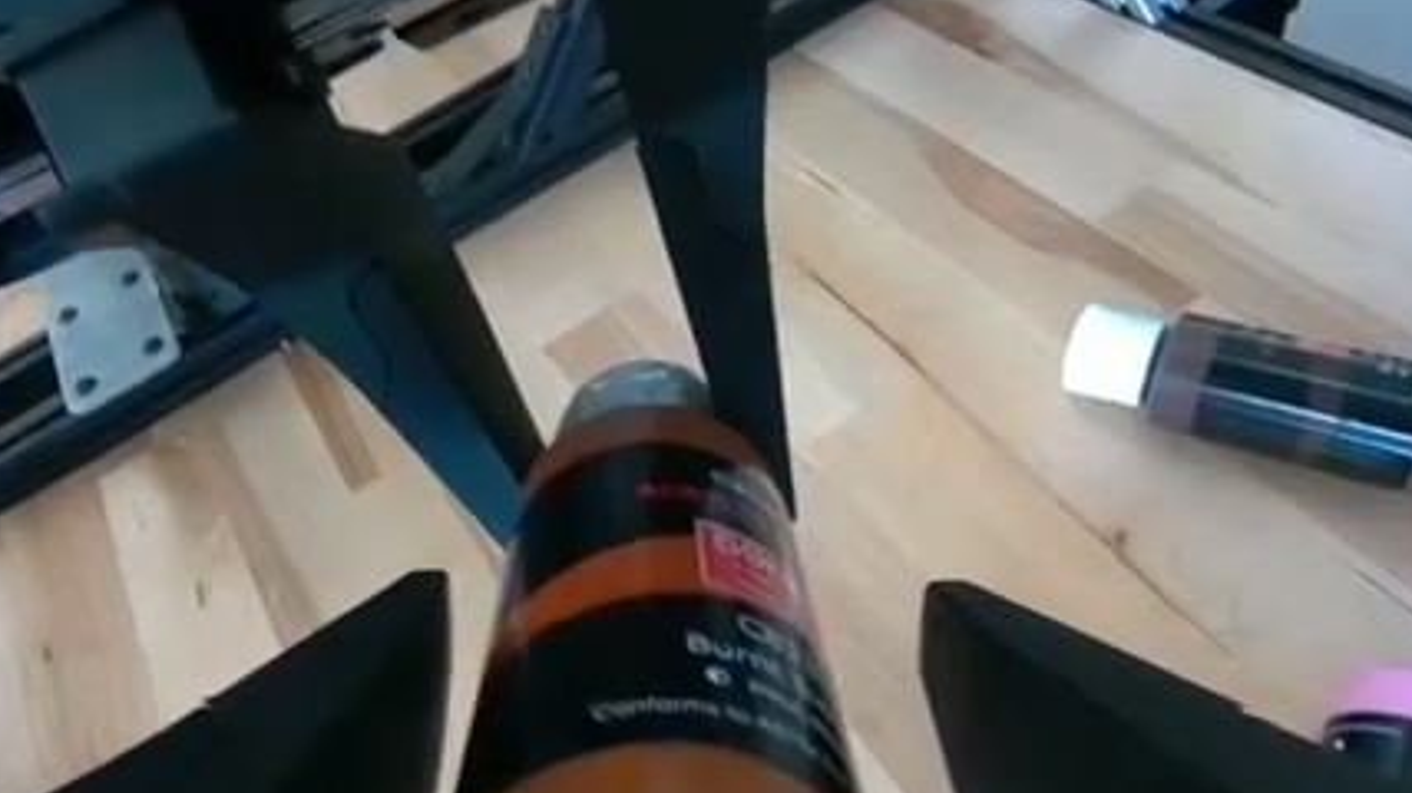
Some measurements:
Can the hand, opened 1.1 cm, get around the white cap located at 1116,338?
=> No.
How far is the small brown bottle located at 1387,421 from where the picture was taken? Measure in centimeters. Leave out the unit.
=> 26.6
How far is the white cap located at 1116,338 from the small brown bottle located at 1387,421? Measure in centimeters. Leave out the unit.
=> 6.8
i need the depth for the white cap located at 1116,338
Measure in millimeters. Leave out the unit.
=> 305
